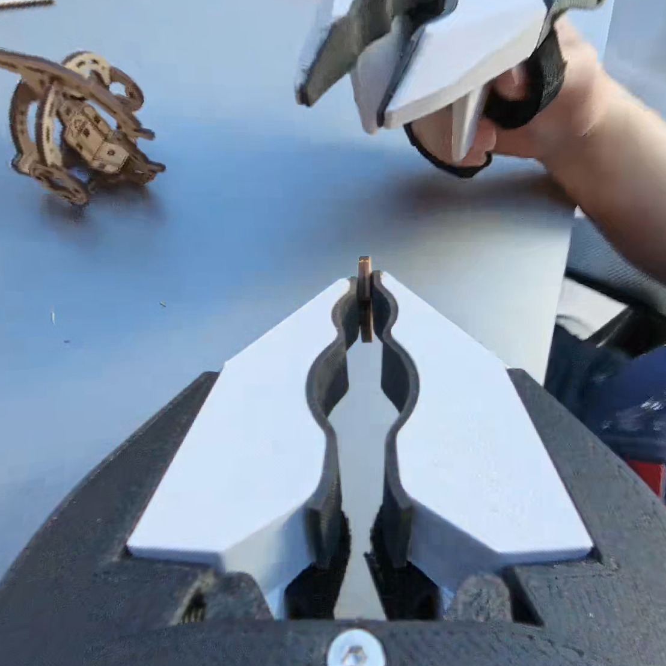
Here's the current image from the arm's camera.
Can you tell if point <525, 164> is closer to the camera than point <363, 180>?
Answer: no
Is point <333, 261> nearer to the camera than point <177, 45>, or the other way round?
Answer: Point <333, 261> is nearer the lens.
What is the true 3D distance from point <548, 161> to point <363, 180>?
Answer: Roughly 11.7 centimetres.
